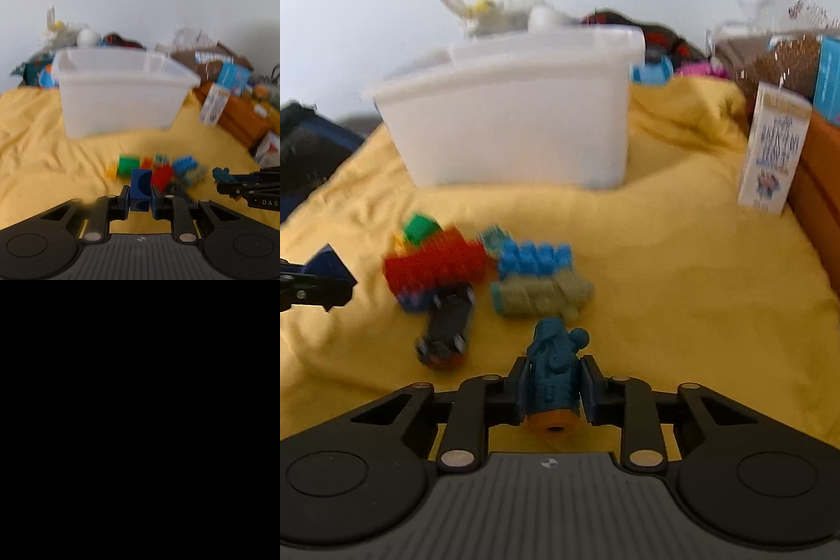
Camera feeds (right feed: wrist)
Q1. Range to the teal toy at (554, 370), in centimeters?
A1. Roughly 12.3 centimeters from the viewpoint.

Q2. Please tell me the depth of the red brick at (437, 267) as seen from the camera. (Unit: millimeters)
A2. Close to 203 millimeters.

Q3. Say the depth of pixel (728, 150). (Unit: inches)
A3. Roughly 12.0 inches.

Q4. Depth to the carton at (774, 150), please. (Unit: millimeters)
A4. Close to 223 millimeters.

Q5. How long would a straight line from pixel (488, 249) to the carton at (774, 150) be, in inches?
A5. About 10.2 inches, straight-line.

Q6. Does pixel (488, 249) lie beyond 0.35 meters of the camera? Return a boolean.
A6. false

